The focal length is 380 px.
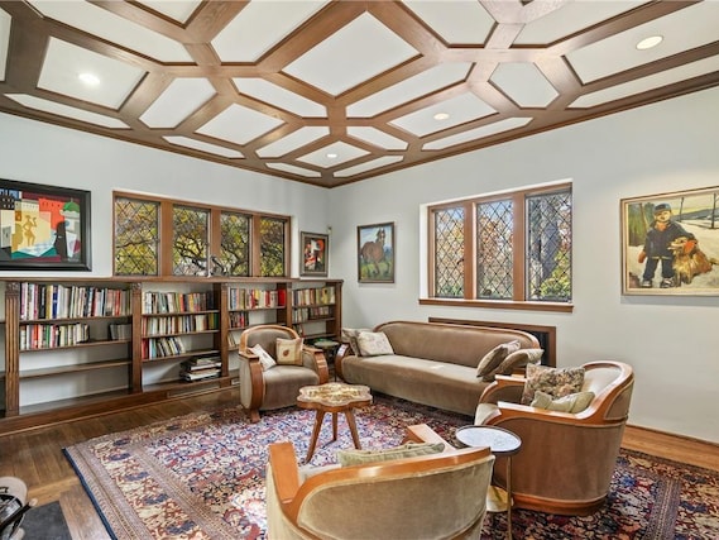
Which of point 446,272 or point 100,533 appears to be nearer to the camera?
point 100,533

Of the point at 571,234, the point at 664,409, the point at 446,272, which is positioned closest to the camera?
the point at 664,409

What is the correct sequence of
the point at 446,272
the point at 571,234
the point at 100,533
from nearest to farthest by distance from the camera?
the point at 100,533
the point at 571,234
the point at 446,272

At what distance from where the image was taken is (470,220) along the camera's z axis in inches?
192

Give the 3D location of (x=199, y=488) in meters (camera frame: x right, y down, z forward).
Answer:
(-1.06, 1.45, 2.53)

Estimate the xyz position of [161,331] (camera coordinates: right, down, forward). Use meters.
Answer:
(-2.34, 0.73, 4.51)

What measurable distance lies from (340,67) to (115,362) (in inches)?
149

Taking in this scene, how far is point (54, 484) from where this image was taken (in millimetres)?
2583

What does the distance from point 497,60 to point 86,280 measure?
14.1 feet

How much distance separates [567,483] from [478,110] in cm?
314

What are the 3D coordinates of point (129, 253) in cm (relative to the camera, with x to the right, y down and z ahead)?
(-274, -20, 455)

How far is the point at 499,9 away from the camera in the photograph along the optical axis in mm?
2208

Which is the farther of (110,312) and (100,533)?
(110,312)

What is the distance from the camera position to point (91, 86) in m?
3.16

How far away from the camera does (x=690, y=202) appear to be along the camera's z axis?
319cm

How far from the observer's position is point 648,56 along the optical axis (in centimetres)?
272

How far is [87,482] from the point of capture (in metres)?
2.58

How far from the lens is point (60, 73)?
2956 mm

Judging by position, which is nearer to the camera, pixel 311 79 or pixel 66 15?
pixel 66 15

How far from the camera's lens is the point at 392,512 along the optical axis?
118 cm

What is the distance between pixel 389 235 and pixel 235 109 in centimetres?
278

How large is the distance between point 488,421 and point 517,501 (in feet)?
1.57

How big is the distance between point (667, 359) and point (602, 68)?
8.22 ft
